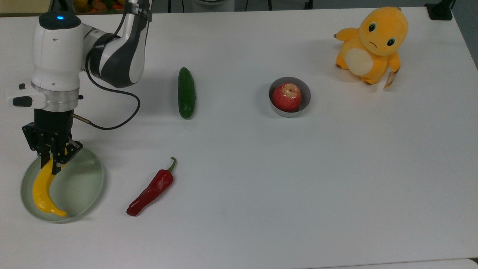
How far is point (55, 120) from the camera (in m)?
0.678
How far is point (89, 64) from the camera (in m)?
0.681
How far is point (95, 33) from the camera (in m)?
0.685
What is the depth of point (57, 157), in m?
0.741
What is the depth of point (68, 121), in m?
0.701
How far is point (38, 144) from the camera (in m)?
0.732
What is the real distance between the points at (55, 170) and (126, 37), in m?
0.351
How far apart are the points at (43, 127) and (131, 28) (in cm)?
27.2
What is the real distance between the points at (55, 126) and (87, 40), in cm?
18.6
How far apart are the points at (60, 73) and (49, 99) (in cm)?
6.0
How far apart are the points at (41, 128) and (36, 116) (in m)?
0.028
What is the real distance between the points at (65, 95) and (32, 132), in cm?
16.0
